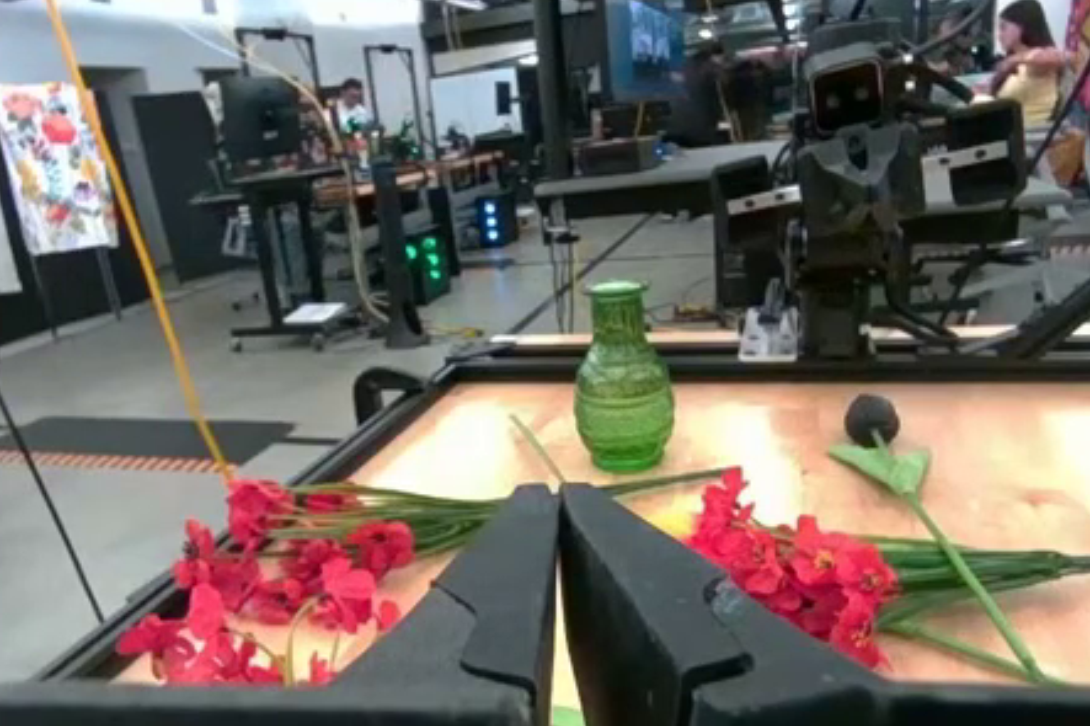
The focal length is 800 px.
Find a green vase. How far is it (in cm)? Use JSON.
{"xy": [626, 385], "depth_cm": 56.1}
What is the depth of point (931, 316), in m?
0.791
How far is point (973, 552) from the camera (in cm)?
38.6
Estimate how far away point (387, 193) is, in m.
4.138
